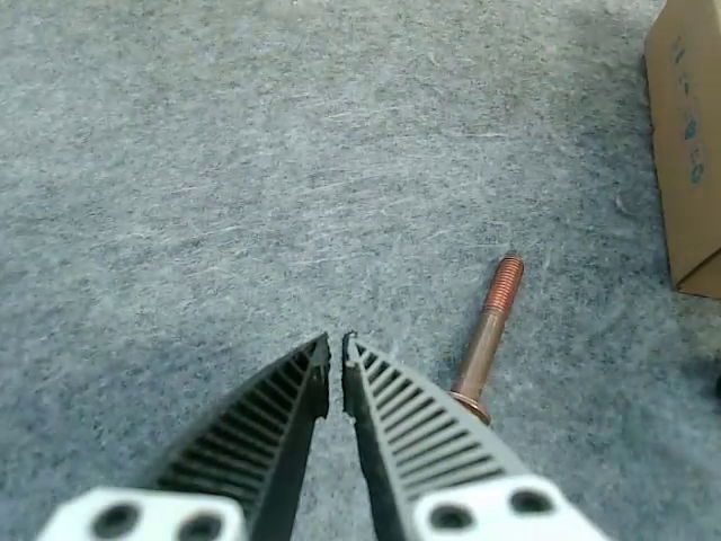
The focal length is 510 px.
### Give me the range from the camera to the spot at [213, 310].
I'd say 19.0 centimeters.

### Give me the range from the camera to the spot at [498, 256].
I'd say 20.3 centimeters.

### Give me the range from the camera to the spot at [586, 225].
I'd say 21.1 centimeters.

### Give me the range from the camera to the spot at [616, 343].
I'd say 18.6 centimeters.

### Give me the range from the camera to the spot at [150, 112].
I'd say 23.8 centimeters.

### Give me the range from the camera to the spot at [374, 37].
I'd say 26.7 centimeters.

